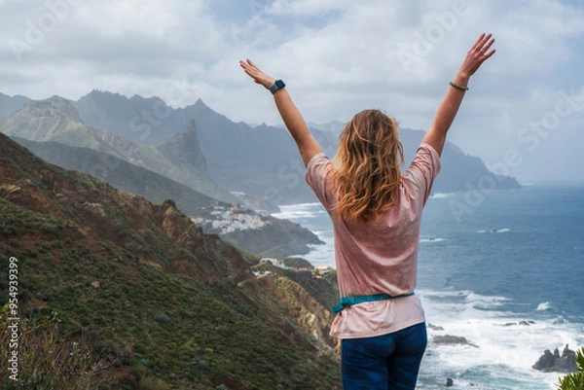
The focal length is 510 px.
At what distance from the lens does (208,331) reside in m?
15.0

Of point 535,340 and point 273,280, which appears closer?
point 273,280

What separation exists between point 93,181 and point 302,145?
30.2 meters

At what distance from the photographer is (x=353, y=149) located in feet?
7.51

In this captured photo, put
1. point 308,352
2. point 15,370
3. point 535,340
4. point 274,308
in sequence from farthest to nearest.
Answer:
point 535,340
point 274,308
point 308,352
point 15,370

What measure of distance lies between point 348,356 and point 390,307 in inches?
10.9

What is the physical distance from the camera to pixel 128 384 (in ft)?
28.2

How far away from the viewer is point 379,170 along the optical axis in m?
2.19

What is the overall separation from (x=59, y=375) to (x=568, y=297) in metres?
68.6

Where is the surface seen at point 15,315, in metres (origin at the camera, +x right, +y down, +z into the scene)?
(-2.36, 1.03, 4.37)

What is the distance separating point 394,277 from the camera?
2223 mm

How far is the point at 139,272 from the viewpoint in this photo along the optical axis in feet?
56.7

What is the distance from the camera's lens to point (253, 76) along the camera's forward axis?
269cm

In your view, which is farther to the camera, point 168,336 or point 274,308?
point 274,308

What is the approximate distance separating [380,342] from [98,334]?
30.4 feet

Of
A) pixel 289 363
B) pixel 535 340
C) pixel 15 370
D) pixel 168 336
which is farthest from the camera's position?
pixel 535 340

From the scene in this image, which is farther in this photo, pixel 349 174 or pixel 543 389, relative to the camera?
pixel 543 389

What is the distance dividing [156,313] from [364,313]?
13249 millimetres

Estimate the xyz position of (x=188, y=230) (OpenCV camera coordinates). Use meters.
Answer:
(-6.14, 2.08, 30.34)

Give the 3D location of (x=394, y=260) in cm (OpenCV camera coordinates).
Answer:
(45, 28, 222)

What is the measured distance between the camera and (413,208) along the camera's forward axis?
2223mm

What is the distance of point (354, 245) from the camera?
222cm

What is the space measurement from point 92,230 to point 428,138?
2094 cm
